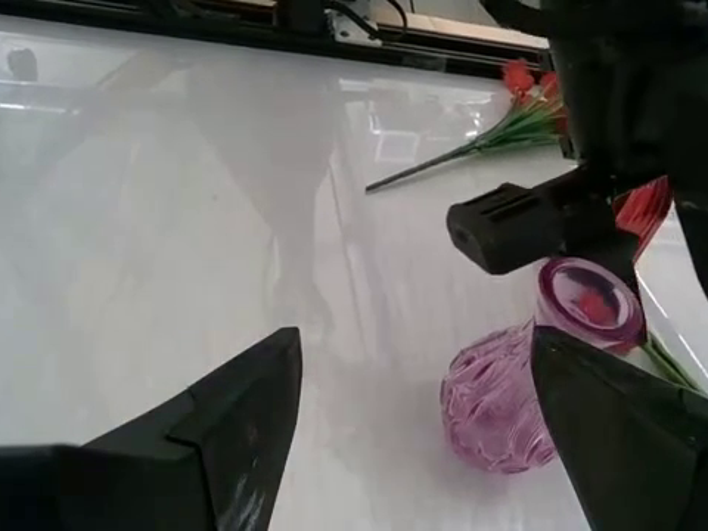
**What's nearer the camera in this picture, the spot at (335, 334) or the spot at (522, 297)?**
spot at (335, 334)

**Could you figure out which of the spot at (359, 481) and the spot at (264, 316) is farther away?**
spot at (264, 316)

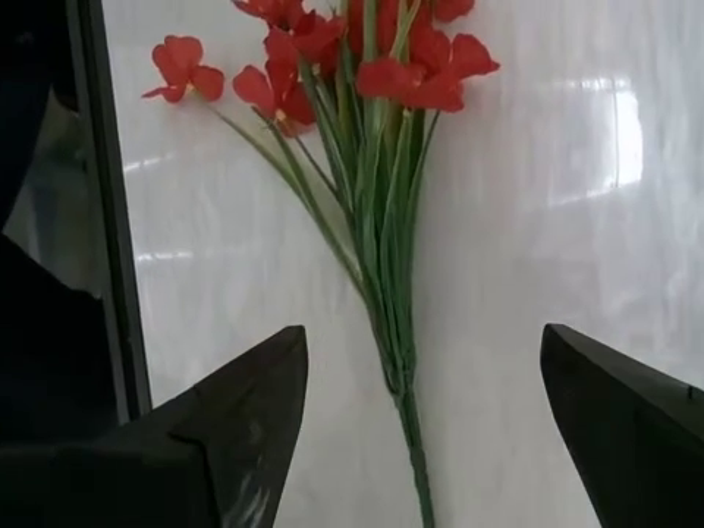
**What's nearer the camera in this picture, the spot at (162, 156) or the spot at (276, 502)?**
spot at (276, 502)

**Could you figure out which of the spot at (131, 333) and the spot at (656, 148) is farther away?**
spot at (131, 333)

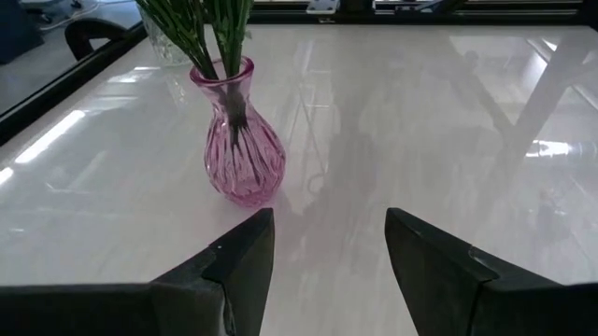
**What's nearer the camera in this picture, the spot at (86, 28) or the spot at (341, 309)?**
spot at (341, 309)

**Could you figure out which of the spot at (441, 40) and the spot at (280, 277) is farther away?**
spot at (441, 40)

